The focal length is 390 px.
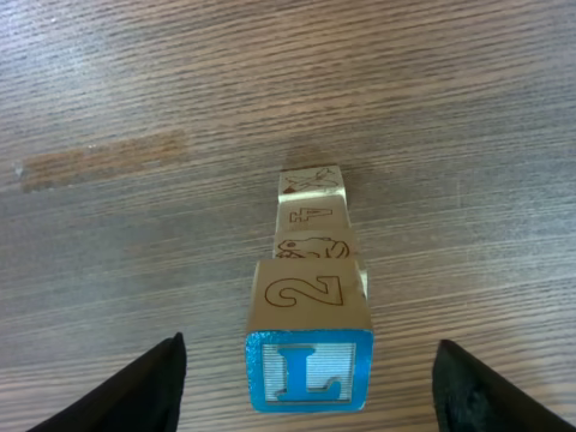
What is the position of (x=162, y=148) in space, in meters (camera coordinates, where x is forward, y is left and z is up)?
(0.196, 0.062, 0.034)

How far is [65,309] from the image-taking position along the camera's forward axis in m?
0.247

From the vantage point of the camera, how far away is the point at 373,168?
0.198 meters

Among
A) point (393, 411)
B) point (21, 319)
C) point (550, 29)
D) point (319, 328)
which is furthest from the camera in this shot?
point (393, 411)

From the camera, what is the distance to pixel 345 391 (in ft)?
0.330

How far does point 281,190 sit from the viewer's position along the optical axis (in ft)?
0.589

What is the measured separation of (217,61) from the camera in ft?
0.580

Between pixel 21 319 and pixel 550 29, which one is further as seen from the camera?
pixel 21 319

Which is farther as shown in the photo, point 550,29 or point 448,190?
point 448,190

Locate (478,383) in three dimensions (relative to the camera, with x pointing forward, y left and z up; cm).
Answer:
(6.9, -3.5, -3.1)

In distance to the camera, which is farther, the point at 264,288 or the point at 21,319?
the point at 21,319

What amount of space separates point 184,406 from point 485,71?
289 millimetres

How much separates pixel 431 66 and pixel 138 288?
0.202 metres

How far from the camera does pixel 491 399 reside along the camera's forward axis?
0.064 meters

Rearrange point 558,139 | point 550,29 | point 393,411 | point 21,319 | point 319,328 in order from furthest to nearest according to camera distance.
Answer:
point 393,411 → point 21,319 → point 558,139 → point 550,29 → point 319,328

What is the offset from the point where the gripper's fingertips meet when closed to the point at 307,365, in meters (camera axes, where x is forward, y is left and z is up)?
(0.002, 0.000, -0.003)

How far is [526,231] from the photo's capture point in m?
0.213

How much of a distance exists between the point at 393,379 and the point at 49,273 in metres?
0.233

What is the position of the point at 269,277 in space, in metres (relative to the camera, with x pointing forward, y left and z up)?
(0.110, 0.005, -0.017)

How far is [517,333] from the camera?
0.819ft

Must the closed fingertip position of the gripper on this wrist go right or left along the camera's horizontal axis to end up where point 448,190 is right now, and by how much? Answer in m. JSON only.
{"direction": "right", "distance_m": 0.081}

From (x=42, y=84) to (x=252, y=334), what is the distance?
6.49 inches

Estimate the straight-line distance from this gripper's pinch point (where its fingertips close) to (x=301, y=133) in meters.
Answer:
0.122

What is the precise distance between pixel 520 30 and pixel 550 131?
0.053 meters

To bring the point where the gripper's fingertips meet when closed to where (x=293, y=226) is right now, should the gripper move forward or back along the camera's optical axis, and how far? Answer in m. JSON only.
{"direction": "forward", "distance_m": 0.059}

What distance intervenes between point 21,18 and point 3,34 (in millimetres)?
11

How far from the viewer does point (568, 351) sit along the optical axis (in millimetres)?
257
